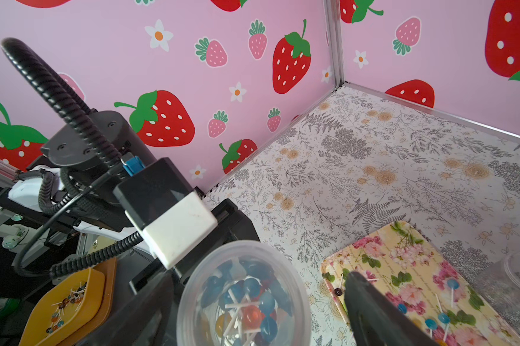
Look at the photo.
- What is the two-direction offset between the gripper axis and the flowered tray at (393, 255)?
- 0.282m right and 0.240m down
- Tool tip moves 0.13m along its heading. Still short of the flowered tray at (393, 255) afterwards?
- Yes
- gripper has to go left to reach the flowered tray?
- No
